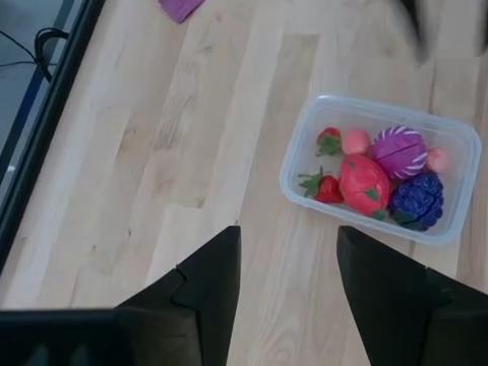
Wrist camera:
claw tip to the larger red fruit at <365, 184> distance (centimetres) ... 22.3
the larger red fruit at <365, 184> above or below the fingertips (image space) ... above
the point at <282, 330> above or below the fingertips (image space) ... below
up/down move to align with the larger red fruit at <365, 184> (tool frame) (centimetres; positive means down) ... 5.0
